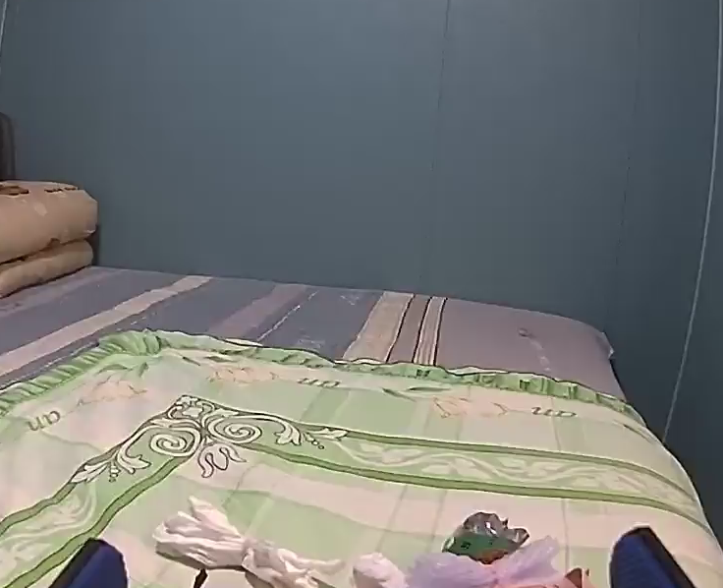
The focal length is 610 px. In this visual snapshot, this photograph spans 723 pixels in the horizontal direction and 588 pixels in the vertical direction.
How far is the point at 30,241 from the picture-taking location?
5.542 feet

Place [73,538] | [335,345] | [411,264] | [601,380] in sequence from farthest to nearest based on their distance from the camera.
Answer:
[411,264] → [335,345] → [601,380] → [73,538]

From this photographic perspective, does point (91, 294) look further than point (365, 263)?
No

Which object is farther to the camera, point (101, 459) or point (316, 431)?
point (316, 431)

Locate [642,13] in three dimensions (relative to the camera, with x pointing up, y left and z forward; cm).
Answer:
(89.0, -85.0, 157.4)

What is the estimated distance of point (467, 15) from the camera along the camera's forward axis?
171.2 cm

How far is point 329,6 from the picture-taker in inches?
71.08

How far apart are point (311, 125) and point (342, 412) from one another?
128.8 centimetres

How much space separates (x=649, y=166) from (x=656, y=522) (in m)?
1.400

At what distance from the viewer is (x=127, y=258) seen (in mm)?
2124

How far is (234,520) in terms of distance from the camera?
544mm

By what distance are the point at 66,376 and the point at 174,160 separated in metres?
1.308

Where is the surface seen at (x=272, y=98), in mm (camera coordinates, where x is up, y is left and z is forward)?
(644, 288, 1898)

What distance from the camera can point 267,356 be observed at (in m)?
1.104

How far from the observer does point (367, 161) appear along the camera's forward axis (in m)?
1.859

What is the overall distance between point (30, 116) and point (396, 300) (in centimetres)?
168.5

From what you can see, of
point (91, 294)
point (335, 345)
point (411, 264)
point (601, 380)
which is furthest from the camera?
point (411, 264)

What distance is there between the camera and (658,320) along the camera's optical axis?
5.602ft

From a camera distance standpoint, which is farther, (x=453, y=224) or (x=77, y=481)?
(x=453, y=224)

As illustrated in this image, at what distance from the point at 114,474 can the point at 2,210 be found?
53.19 inches

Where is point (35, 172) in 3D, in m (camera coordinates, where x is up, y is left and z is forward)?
(0.528, 1.314, 2.172)

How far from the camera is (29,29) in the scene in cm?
208.8

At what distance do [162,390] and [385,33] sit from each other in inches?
54.60
